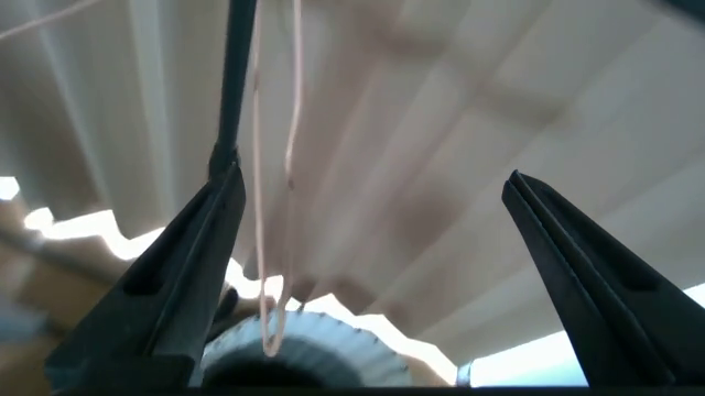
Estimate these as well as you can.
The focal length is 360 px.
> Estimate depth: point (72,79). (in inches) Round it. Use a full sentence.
The photo places point (72,79) at a depth of 24 in.
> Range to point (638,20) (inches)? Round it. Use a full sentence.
Point (638,20) has a depth from the camera of 16 in.
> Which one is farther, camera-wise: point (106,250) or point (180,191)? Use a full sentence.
Comparing how far point (106,250) and point (180,191) are from the camera, the farther is point (106,250).
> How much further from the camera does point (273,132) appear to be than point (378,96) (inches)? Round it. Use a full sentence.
The camera's distance to point (273,132) is greater than its distance to point (378,96) by 4 in.
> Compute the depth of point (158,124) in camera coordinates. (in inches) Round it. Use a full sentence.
Looking through the camera, point (158,124) is about 26 in away.
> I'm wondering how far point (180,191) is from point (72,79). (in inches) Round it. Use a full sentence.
The vector from point (72,79) to point (180,191) has a length of 12 in.
